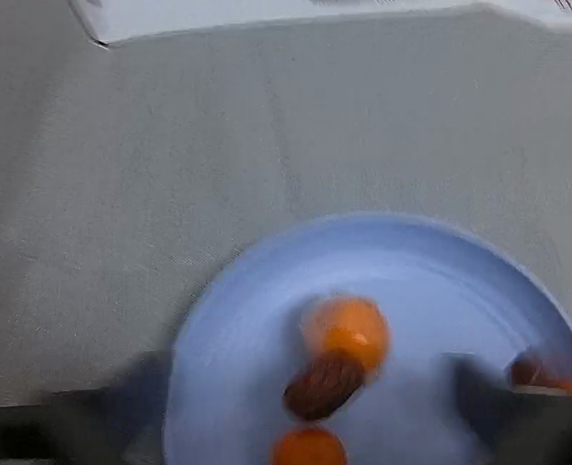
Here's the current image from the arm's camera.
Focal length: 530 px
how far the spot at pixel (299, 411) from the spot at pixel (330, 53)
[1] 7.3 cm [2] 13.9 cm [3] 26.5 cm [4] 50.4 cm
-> 3
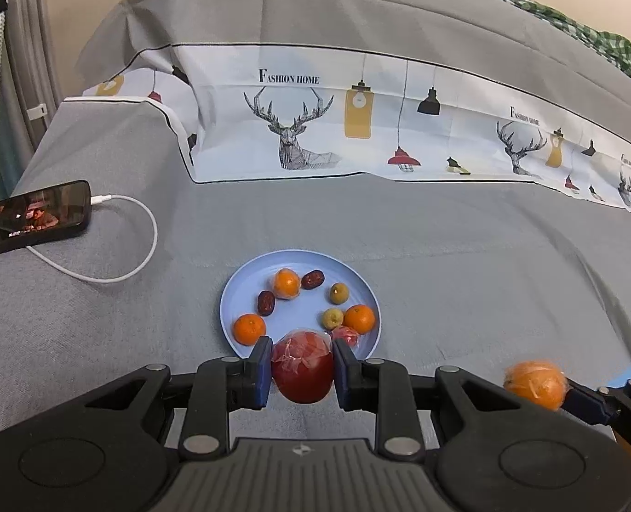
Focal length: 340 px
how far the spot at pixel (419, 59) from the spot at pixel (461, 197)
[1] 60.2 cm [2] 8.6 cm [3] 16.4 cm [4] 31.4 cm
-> 4
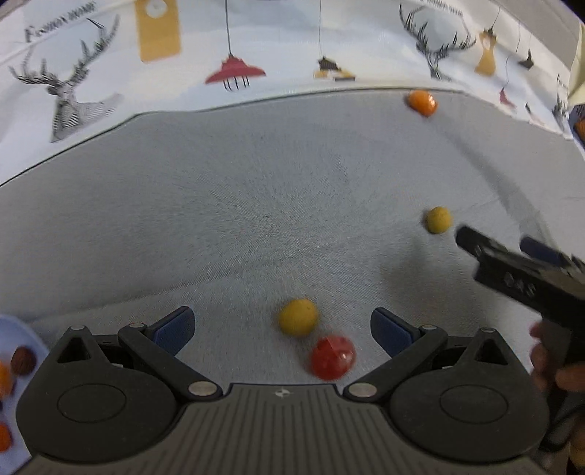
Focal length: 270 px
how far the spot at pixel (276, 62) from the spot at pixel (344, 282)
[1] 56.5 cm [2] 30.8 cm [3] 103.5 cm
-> 2
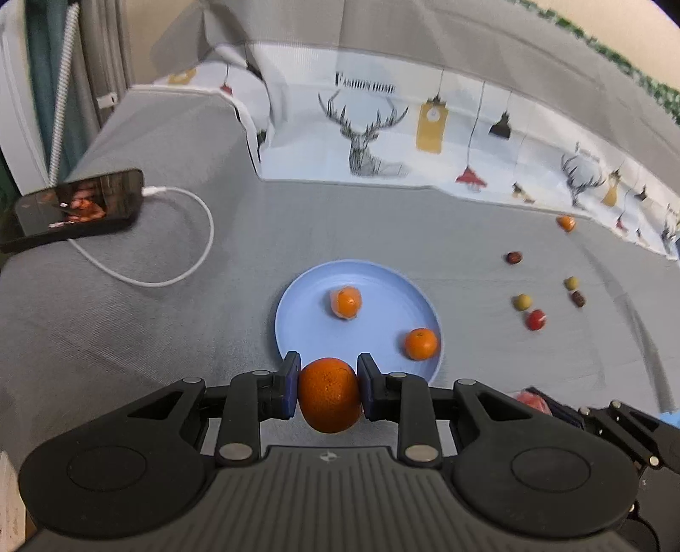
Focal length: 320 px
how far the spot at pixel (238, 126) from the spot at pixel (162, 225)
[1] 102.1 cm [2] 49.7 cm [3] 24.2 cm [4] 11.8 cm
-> 3
